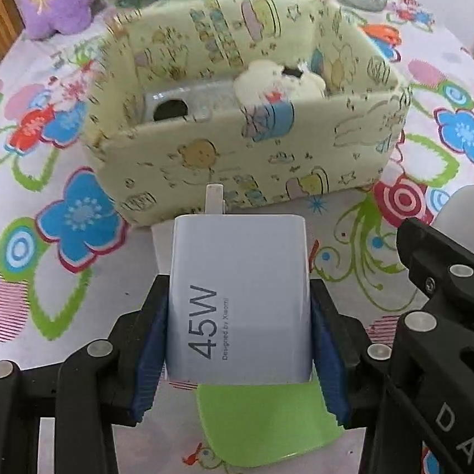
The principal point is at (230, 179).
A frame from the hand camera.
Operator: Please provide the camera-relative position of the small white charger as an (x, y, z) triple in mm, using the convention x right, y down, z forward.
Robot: 1, 23, 103
